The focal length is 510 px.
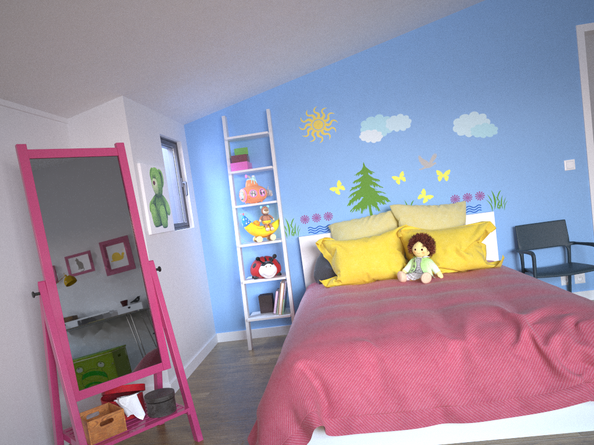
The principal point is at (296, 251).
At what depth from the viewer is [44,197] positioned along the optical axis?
2255 millimetres

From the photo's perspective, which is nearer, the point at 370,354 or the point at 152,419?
the point at 370,354

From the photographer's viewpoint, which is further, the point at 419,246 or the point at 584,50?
the point at 584,50

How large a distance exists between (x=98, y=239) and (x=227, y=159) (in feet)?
6.09

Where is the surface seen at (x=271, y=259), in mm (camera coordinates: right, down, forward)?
(-195, 66, 3970)

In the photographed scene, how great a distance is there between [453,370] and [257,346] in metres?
2.21

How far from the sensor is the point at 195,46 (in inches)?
107

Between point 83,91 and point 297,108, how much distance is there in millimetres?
1821

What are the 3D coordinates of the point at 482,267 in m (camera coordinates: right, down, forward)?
(1.25, 0.11, 3.45)

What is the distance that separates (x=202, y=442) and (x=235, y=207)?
1.98m

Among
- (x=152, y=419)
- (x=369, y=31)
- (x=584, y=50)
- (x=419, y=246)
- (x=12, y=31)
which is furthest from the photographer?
(x=584, y=50)

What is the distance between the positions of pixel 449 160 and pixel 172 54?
2341 millimetres

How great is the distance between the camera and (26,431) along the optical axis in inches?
92.7

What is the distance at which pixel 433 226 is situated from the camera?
376 centimetres

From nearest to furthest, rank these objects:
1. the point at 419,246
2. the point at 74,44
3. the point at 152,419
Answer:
1. the point at 74,44
2. the point at 152,419
3. the point at 419,246

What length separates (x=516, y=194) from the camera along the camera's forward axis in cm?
407

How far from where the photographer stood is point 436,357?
211cm

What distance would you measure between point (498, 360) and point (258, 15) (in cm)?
202

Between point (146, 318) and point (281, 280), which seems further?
point (281, 280)

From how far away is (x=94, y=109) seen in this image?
3.05 m

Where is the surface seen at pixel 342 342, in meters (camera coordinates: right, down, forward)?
(0.20, 0.40, 2.27)

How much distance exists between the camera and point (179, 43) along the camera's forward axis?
261 centimetres

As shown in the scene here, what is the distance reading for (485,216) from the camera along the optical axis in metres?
4.03
